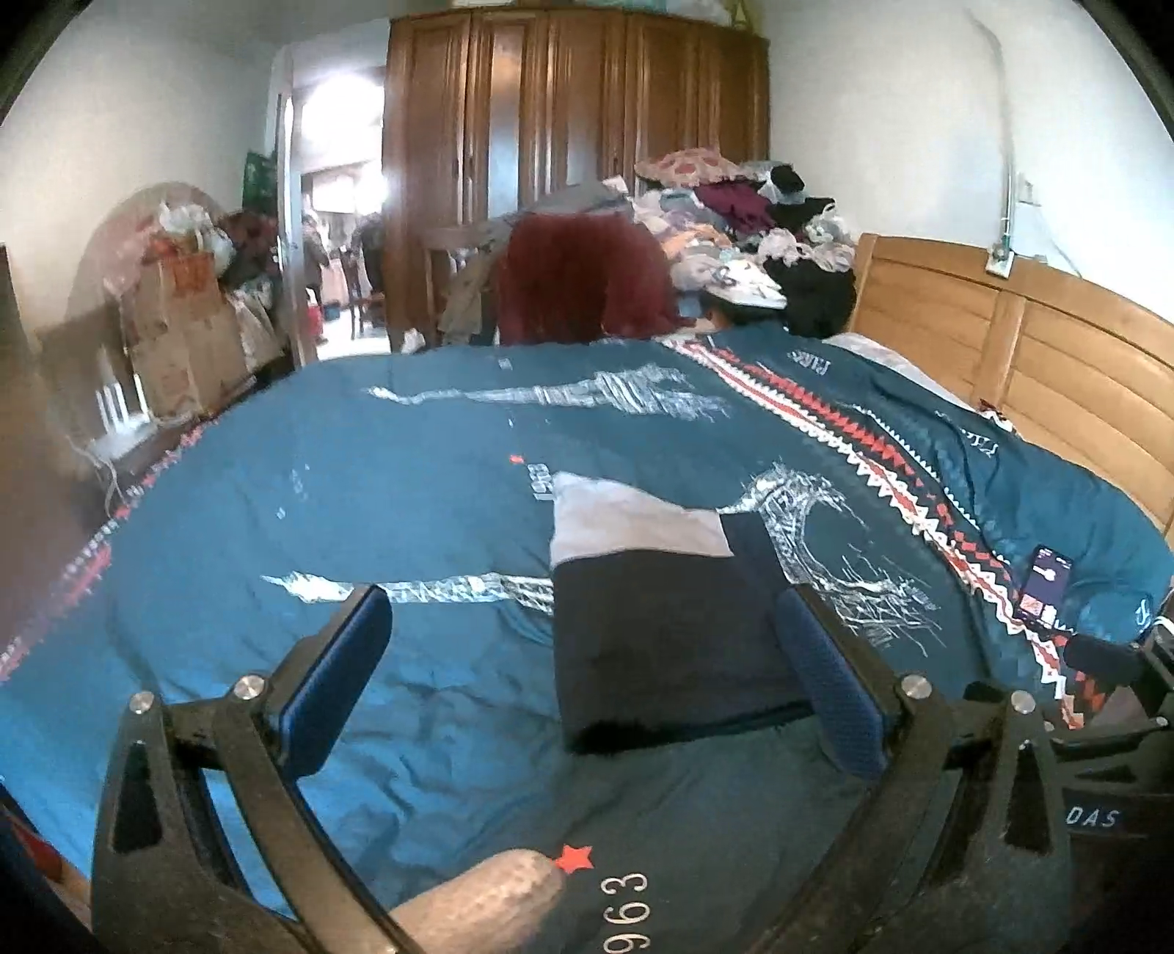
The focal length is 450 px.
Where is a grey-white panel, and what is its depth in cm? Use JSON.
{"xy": [632, 525], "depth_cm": 51.8}
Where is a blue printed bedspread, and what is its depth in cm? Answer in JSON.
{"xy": [412, 470], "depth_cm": 65.3}
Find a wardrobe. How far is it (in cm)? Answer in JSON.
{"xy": [573, 133], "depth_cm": 162.1}
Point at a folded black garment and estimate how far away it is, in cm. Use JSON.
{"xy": [661, 639], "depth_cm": 39.4}
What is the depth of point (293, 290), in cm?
181.0
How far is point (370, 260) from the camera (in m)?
2.150
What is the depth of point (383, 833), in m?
0.214
